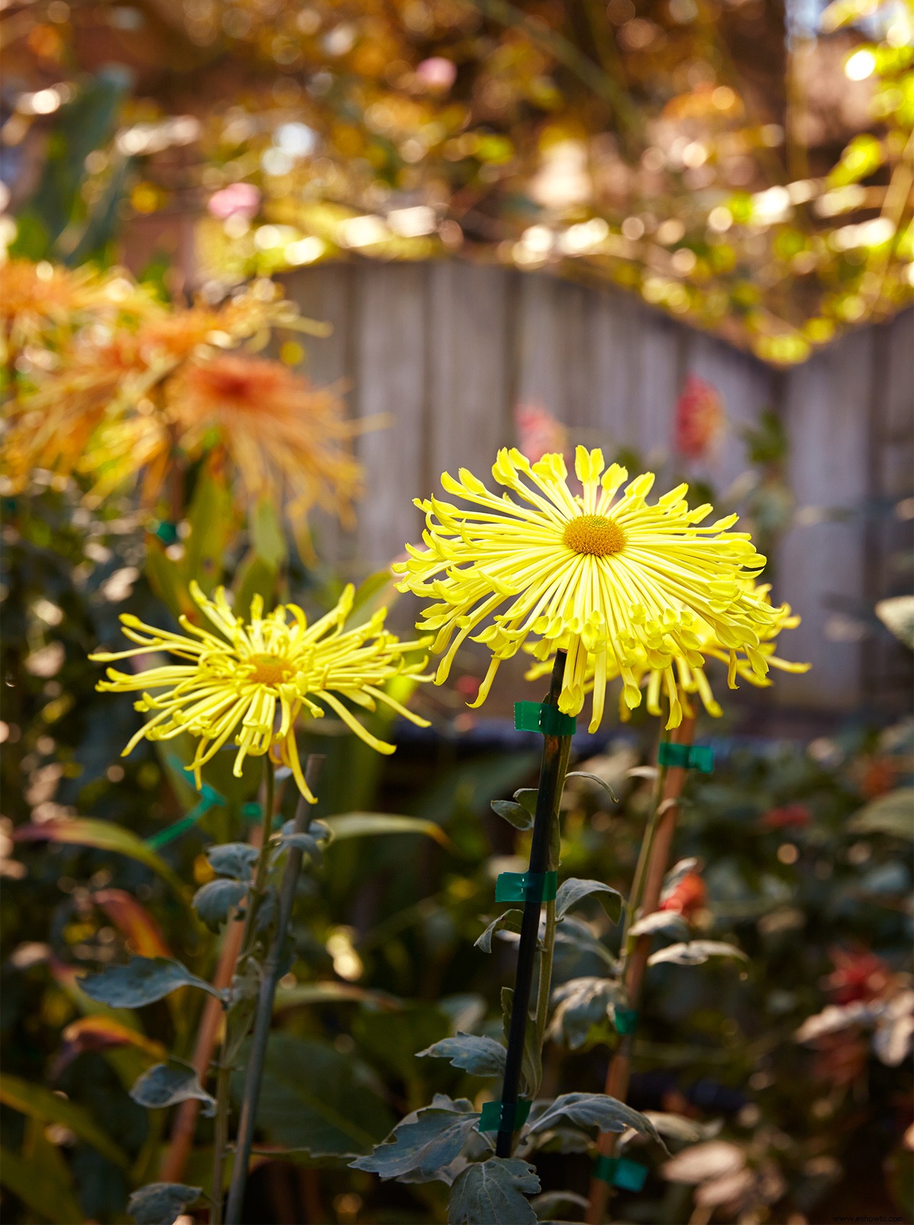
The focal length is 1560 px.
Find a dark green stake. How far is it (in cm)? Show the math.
Position in the image: (535, 904)
Endpoints: (503, 1154), (561, 651)
Span in pixels = sqrt((561 - 503)**2 + (1154 - 651)**2) = 506 px
Physical span ~ 17.8 cm
Distance from the camera = focal length * physical span / span in pixels = 1560 * 17.8 / 506 = 54.9 cm
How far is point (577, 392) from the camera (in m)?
1.657
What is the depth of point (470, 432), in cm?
164.9
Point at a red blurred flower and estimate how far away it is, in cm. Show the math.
Position in the image: (697, 418)
Endpoints: (694, 458), (702, 379)
Span in pixels = sqrt((702 - 694)**2 + (458 - 379)**2) = 79 px
Physical span ~ 6.9 cm
Distance from the camera = focal length * physical span / span in pixels = 1560 * 6.9 / 79 = 136.3 cm
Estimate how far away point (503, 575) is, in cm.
51.6
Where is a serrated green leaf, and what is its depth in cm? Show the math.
Position in the image: (141, 981)
Endpoints: (80, 987), (215, 987)
Span in pixels = 215 - 80 = 135 px
Physical span ~ 5.3 cm
Distance from the camera = focal length * physical span / span in pixels = 1560 * 5.3 / 135 = 61.2 cm
